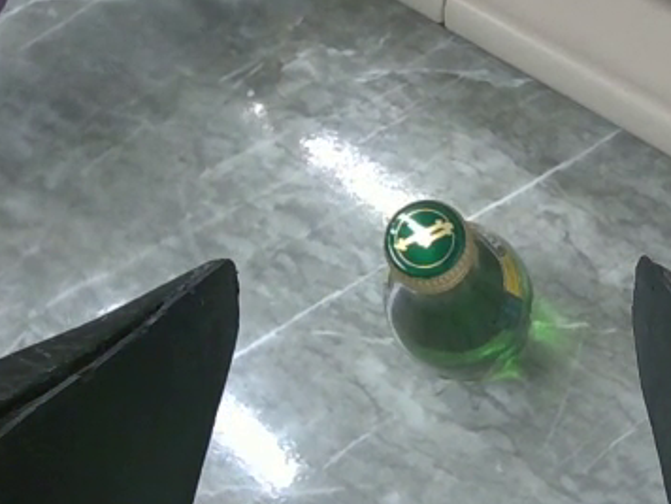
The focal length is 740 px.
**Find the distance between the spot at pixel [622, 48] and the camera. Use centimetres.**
39.0 centimetres

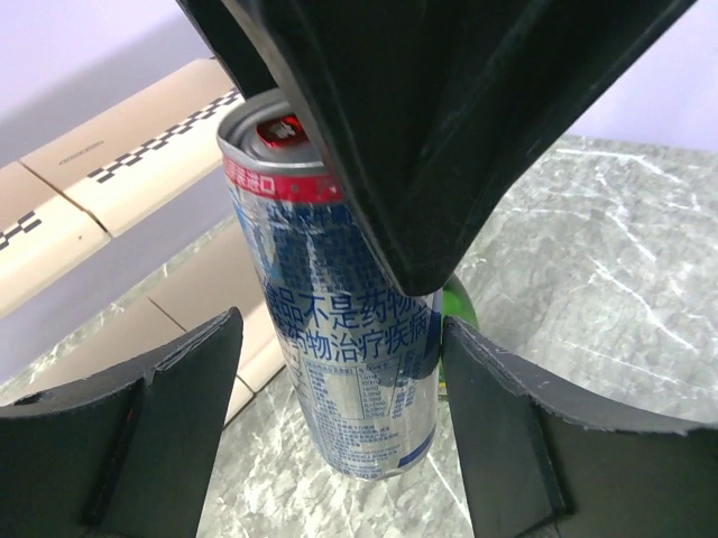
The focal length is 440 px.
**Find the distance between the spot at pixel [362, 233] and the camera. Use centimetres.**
8.4 centimetres

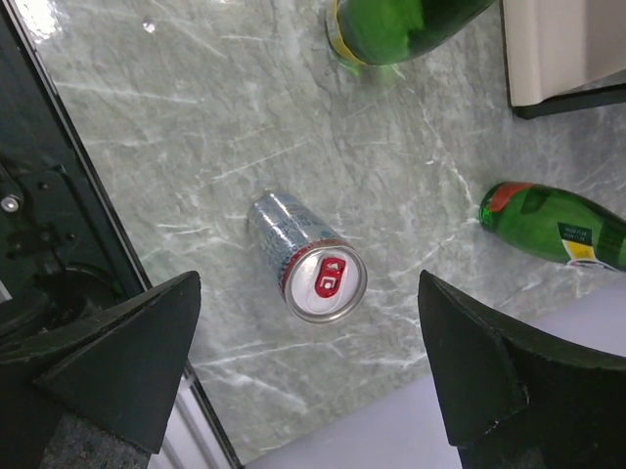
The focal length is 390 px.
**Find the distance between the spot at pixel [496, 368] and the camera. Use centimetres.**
8.0 centimetres

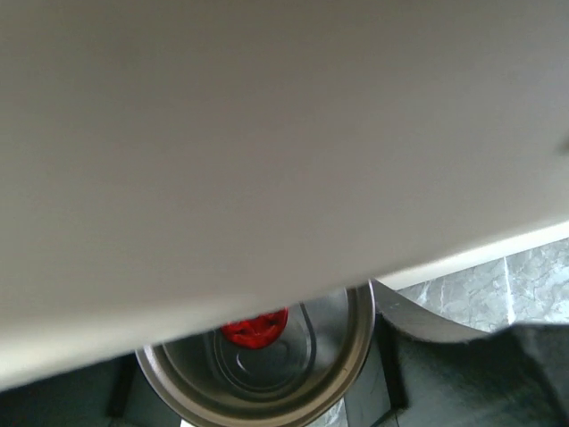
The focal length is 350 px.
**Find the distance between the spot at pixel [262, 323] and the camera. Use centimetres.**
7.1 centimetres

